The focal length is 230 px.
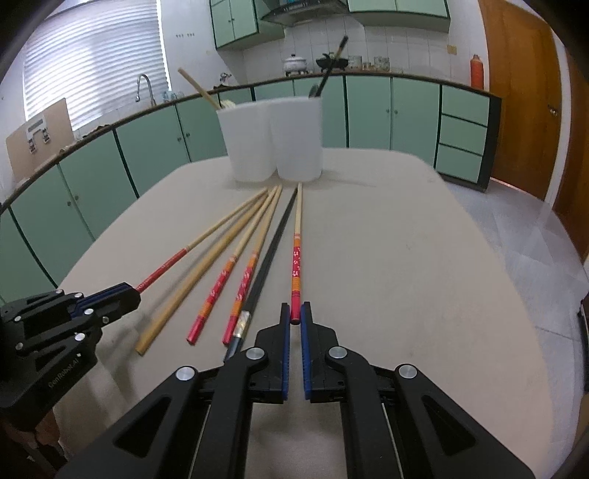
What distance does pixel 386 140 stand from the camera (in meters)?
1.499

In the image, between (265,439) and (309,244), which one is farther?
(309,244)

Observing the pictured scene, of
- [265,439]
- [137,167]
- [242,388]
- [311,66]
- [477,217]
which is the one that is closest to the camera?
[242,388]

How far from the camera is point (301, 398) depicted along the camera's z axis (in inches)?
4.16

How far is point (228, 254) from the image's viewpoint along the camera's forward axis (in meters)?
0.209

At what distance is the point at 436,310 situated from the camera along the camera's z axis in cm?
13.5

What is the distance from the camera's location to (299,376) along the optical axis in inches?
4.59

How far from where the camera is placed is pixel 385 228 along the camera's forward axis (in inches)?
8.34

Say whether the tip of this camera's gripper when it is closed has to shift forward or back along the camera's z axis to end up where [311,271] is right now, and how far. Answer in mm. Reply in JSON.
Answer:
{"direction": "forward", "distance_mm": 52}

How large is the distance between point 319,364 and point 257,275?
0.112 m

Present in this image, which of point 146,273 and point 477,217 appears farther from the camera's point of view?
point 477,217

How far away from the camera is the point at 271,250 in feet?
0.663

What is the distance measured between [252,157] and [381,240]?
222mm

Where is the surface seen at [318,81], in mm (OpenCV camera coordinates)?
(188, -1366, 1443)

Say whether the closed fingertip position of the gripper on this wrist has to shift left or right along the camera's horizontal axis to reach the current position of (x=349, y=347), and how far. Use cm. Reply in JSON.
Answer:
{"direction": "right", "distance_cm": 3.3}

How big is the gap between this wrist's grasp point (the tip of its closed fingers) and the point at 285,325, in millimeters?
29

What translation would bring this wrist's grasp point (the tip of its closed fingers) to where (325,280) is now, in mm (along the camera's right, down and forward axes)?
(22, -14, 42)

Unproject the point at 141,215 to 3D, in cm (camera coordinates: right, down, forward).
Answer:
(-26.0, -6.1, 31.8)

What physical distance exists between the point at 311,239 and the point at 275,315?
8.7 cm

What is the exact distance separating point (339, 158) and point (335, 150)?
5.8 centimetres

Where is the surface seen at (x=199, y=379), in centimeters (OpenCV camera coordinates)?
(-3.4, 4.6, 6.6)

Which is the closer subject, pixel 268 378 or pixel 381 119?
pixel 268 378

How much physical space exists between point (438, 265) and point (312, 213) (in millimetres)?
142

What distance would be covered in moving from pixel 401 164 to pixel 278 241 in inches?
11.12

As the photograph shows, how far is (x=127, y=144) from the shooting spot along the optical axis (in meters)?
1.048

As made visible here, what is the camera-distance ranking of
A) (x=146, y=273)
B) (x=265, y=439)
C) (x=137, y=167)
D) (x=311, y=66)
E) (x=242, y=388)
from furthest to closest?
(x=311, y=66) → (x=137, y=167) → (x=146, y=273) → (x=265, y=439) → (x=242, y=388)

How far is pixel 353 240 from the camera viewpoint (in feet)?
0.670
